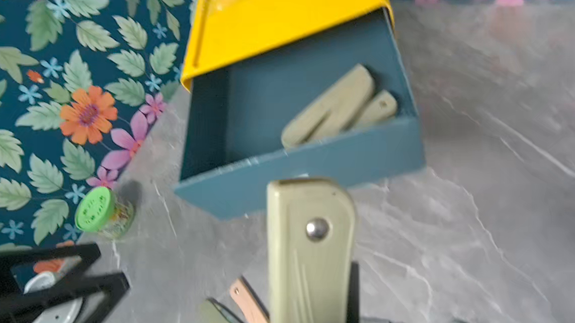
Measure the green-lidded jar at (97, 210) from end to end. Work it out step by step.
Real size ~ 8.6 cm
Edges: (79, 205), (132, 220)
Size in pixels = sqrt((132 - 79)**2 + (220 - 205)**2) = 55 px
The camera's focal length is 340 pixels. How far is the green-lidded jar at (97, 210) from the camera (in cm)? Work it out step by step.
Distance from the camera = focal length * real size / size in pixels = 340 * 8.6 / 55 = 53.2 cm
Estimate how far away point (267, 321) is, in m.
0.39
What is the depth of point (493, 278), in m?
0.34
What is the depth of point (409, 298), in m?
0.36
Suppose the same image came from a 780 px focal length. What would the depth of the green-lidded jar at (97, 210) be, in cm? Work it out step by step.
Distance from the camera = focal length * real size / size in pixels = 780 * 8.6 / 55 = 122.0 cm
